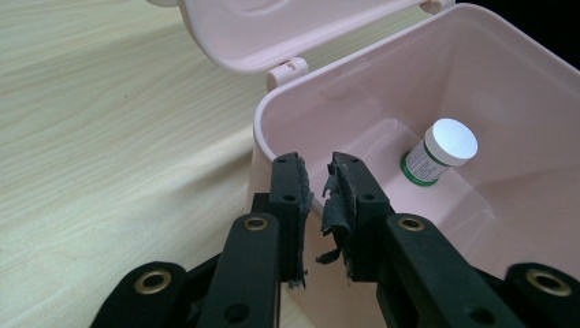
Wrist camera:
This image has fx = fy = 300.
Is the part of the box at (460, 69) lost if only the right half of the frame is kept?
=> no
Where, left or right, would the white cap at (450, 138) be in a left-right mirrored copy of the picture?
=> left
